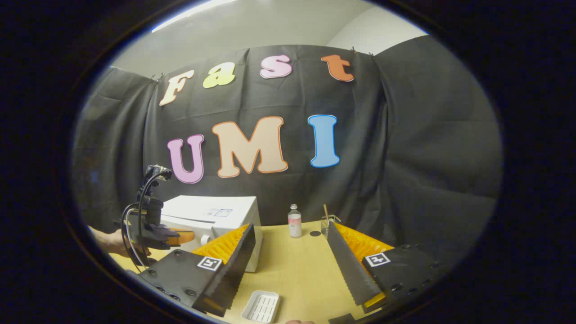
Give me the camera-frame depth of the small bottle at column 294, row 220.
23.3 inches
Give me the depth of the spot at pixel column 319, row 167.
29.4 inches
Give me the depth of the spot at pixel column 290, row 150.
28.4 inches
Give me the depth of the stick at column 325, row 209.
25.9 inches
